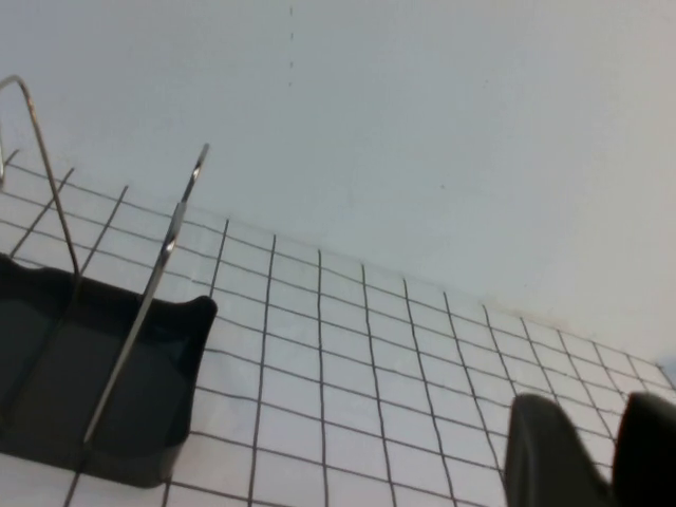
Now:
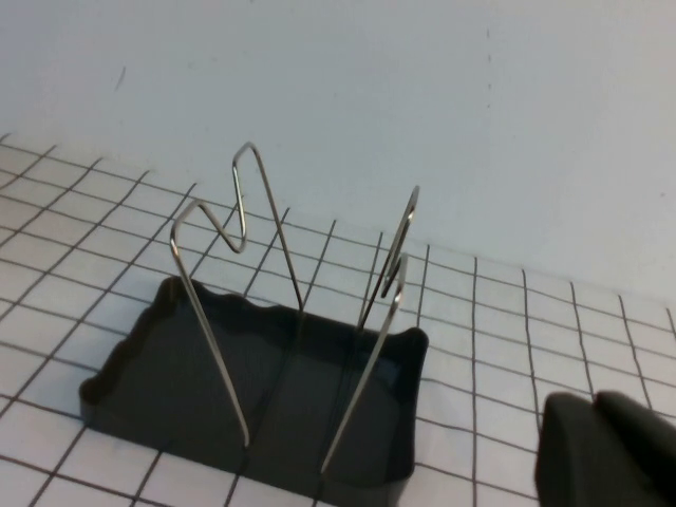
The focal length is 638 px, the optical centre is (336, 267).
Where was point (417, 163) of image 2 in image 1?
[218, 132]
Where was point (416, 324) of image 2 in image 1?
[208, 295]
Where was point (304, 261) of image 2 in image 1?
[87, 226]
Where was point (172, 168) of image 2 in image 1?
out of view
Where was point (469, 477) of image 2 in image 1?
[250, 444]
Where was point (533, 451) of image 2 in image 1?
[317, 418]
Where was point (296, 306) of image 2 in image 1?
[70, 270]
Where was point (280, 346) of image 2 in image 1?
[49, 313]
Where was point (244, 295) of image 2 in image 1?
[10, 256]
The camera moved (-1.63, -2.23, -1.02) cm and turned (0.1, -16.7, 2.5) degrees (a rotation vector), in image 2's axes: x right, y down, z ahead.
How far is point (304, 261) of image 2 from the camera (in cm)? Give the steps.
Match in image 1: (87, 226)
Lens distortion: small
Corrected for the turn = (87, 226) rotated by (-0.1, 16.7, -2.5) degrees = (283, 236)
Shift in y = 236 - 261 = -25 px
Pixels from centre = 236 - 267 = -31 px
Depth = (focal length × move down - pixels from centre × move ahead) / shift = (638 × (-2.23) - (-31) × (-1.02)) / (-25) = (-1422.74 - 31.62) / (-25) = -1454.36 / (-25) = 58.2 cm
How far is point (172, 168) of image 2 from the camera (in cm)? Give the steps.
Match in image 1: out of view, so can't triangulate
Depth by eye ≈ 65.5 cm
